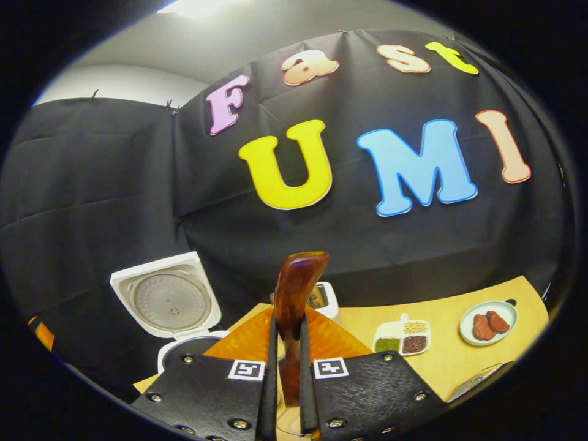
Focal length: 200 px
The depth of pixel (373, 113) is 53.6cm.
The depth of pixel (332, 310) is 43.1cm.
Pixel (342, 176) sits 61.5cm from the camera.
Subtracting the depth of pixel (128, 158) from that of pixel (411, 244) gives -19.2cm.
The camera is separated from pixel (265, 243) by 75.5cm.
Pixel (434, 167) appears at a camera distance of 48.7cm.
